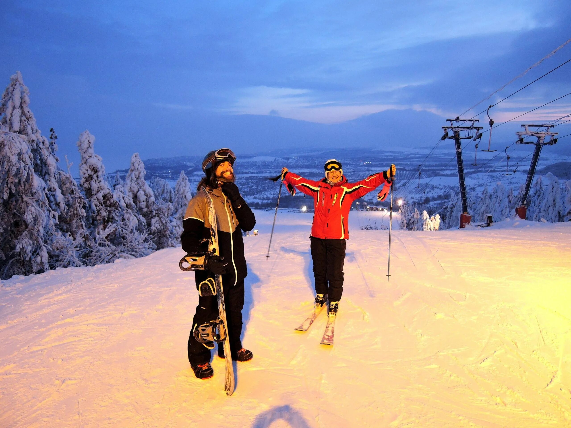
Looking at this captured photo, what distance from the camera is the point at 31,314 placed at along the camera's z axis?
5293 mm

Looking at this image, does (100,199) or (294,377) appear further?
(100,199)

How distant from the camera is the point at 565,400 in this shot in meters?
3.14

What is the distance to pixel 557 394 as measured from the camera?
322 centimetres

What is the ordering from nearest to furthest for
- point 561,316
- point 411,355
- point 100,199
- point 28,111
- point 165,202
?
point 411,355, point 561,316, point 28,111, point 100,199, point 165,202

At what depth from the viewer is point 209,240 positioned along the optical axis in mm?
3305

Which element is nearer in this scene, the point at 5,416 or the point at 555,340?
the point at 5,416

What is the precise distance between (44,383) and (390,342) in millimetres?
3881

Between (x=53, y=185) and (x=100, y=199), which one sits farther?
(x=100, y=199)

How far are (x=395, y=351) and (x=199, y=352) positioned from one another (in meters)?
2.28

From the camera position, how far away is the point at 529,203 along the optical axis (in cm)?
4241

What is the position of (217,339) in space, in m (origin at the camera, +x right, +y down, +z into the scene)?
(-0.68, 1.26, 3.35)

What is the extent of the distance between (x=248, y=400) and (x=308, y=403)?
563 millimetres

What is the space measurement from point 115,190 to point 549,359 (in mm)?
21925

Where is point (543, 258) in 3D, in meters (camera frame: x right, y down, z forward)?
(5.99, 1.03, 7.76)

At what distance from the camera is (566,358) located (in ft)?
12.5

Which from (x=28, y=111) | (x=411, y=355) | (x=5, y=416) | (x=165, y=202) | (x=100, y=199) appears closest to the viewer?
(x=5, y=416)

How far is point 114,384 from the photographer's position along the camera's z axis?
341cm

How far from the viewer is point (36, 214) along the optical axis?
12.8 m

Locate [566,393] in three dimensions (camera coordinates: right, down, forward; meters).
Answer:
(2.72, 1.74, 3.23)

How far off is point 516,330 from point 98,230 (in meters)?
19.6

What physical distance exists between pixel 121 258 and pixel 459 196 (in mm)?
51721

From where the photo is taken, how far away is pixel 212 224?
10.7 feet
